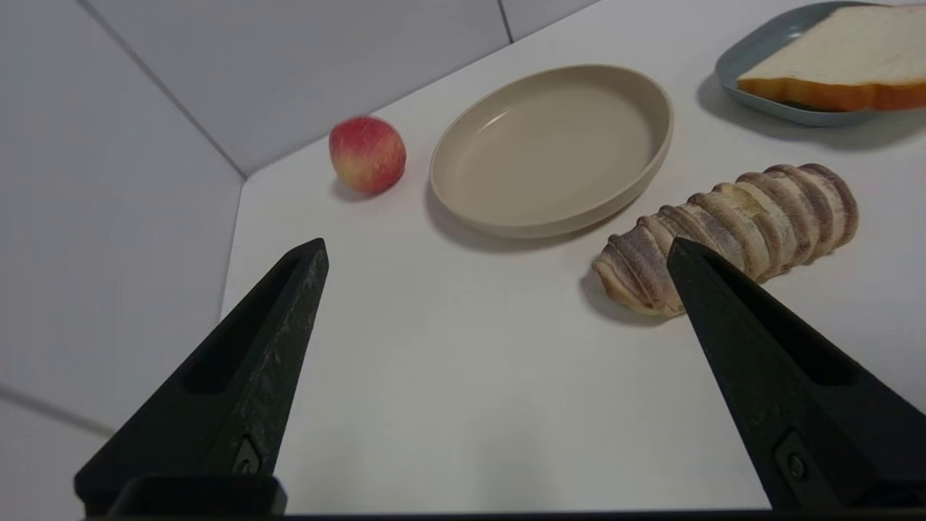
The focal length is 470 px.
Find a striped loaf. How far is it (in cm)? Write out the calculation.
Position in the image: (731, 235)
Edges: (607, 295), (846, 184)
Span in pixels = √((846 - 607)² + (295 - 184)²) = 264 px
Real span ≈ 14.7 cm
Distance = focal length × real span / span in pixels = 470 × 14.7 / 264 = 26.2 cm
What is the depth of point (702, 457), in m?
0.24
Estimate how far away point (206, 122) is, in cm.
58.2
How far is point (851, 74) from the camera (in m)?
0.30
